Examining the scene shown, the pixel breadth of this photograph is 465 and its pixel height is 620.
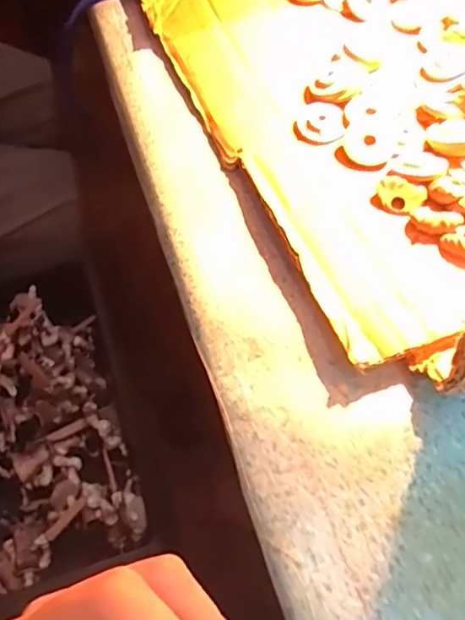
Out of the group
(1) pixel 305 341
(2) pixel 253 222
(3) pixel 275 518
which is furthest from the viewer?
(2) pixel 253 222

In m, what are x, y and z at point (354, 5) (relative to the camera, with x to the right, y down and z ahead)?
(0.079, -0.196, 0.387)

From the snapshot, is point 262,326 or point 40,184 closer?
point 262,326

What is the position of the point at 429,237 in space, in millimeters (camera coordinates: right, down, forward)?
(94, -35, 288)

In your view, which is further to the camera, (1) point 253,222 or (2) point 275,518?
(1) point 253,222

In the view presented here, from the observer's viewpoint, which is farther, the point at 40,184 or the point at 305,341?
the point at 40,184

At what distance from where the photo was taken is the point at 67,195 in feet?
1.997

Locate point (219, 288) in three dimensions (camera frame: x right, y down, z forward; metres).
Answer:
(-0.006, -0.010, 0.291)

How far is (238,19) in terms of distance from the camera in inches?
15.75

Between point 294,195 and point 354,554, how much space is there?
17.5cm

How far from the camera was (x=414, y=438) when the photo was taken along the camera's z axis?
0.246 metres

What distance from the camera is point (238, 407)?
10.15 inches

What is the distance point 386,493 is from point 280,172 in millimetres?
173

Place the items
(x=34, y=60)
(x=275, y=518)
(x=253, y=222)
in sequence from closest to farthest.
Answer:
(x=275, y=518) → (x=253, y=222) → (x=34, y=60)

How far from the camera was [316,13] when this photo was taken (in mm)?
387

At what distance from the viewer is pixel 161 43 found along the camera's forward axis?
388 millimetres

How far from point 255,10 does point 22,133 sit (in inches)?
16.31

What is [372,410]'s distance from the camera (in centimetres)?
25.4

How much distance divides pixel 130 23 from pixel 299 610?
37.3cm

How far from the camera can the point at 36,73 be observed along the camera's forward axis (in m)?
0.721

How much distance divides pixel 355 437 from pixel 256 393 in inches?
1.78

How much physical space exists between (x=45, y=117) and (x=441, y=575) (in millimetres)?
672

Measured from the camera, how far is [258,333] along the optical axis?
27.6 cm
